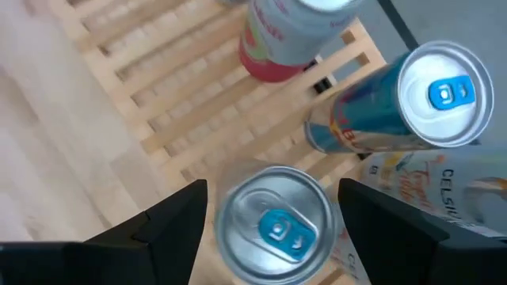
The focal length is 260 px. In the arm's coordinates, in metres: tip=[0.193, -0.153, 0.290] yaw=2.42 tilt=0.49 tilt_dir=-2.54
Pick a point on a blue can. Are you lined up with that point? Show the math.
Blue can: at (276, 226)
Spot straight below the gripper: (275, 187)
Offset right in the picture ≈ -0.001 m
Offset up in the picture ≈ -0.016 m
Picture right, in the arm's axes = (cos(yaw), sin(yaw)) = (cos(2.42), sin(2.42)) = (-0.751, 0.661)
Picture up, in the arm's axes = (-sin(yaw), cos(yaw)) = (-0.661, -0.751)
Move = offset right · picture right + offset up · picture up = -0.001 · (-0.751, 0.661) + (-0.016) · (-0.661, -0.751) = (0.011, 0.011) m
Goal = tip + move = (0.193, -0.153) + (0.011, 0.011) = (0.204, -0.142) m
Distance to move = √(0.011² + 0.011²) = 0.016 m
Lined up (within 0.02 m)? 0.016 < 0.02, so yes
